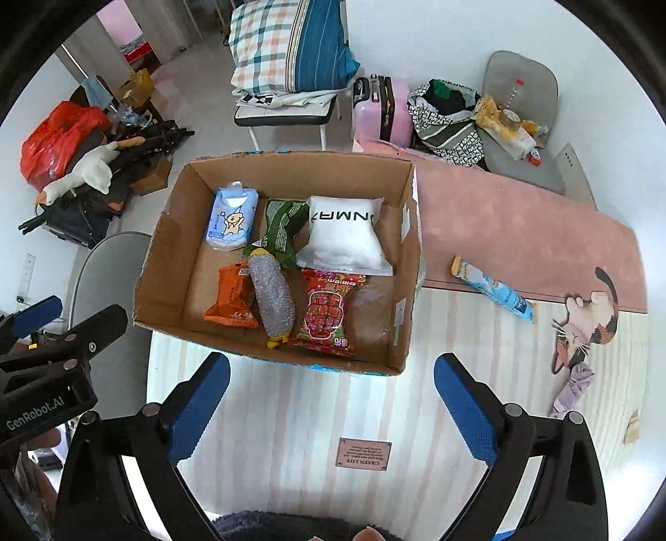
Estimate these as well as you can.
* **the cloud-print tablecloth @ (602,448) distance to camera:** Cloud-print tablecloth not visible
